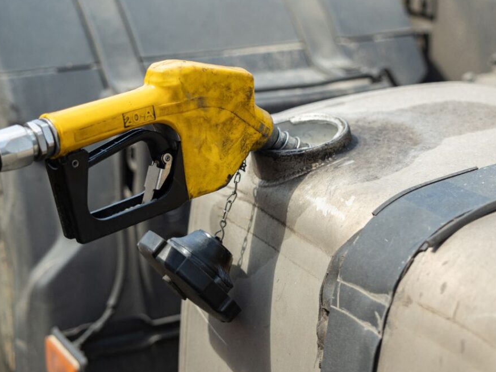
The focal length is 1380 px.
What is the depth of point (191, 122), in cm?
138.5
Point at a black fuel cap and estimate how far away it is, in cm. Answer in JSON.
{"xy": [195, 270], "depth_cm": 142.6}
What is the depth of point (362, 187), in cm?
137.7
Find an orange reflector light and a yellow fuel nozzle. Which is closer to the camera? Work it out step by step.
Orange reflector light: pixel (63, 368), depth ~ 193.9 cm
Yellow fuel nozzle: pixel (183, 110), depth ~ 137.4 cm
Comparison: 137.4 < 193.9
Answer: yellow fuel nozzle
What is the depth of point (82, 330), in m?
1.995
